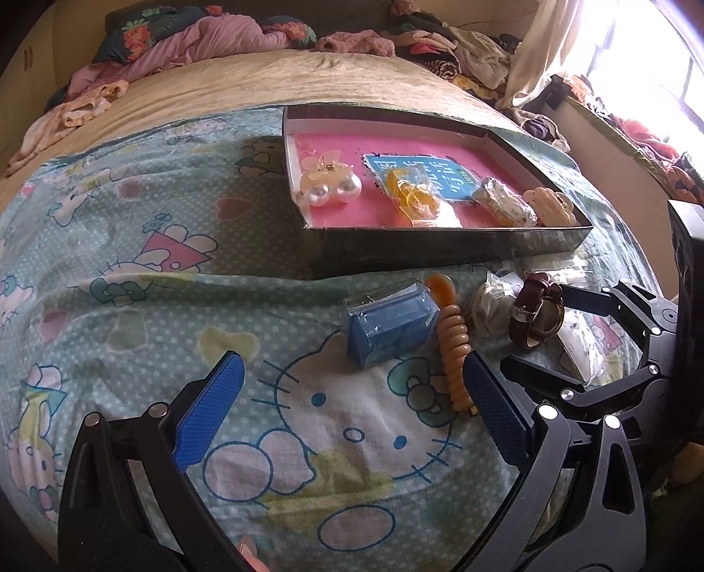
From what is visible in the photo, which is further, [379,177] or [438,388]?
[379,177]

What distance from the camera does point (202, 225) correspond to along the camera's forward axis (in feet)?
0.565

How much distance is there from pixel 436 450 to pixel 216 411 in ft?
0.340

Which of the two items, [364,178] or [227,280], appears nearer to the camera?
[227,280]

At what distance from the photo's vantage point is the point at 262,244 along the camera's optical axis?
170mm

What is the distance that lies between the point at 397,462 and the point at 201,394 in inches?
3.64

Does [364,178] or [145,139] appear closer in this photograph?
[364,178]

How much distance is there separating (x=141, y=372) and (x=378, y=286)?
0.459 feet

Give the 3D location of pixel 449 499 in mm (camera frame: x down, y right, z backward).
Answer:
(109, 49, -96)

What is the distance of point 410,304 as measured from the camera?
4.92 inches

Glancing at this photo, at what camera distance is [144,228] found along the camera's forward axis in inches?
6.48

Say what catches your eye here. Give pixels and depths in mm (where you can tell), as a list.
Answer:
- tan bead bracelet (453, 352)
- blue box (387, 326): 116 mm
- pearl clip (330, 189): 188 mm
- Hello Kitty sheet (176, 246): 158 mm
- shallow box (440, 250): 159 mm
- red-strap watch (535, 312): 128 mm

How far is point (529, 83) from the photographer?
3.503ft

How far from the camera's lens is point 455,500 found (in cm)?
9.6

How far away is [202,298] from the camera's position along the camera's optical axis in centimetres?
13.0

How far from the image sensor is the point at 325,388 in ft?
0.403

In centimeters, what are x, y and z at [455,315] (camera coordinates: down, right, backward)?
(2.0, 5.9, -14.5)

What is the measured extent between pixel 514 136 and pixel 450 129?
246mm
